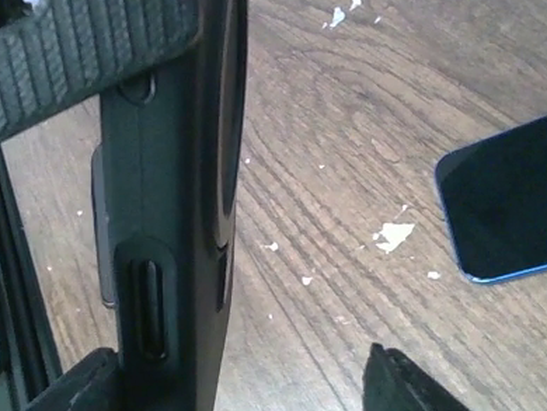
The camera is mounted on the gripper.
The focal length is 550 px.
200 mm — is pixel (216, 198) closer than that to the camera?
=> yes
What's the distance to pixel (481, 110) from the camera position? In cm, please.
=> 29.4 cm
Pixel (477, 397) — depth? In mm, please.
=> 251 mm
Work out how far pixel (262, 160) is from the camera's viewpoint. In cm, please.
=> 36.9 cm
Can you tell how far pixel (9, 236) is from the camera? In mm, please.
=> 524 mm
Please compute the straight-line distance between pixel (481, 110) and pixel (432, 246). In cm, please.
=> 7.7 cm
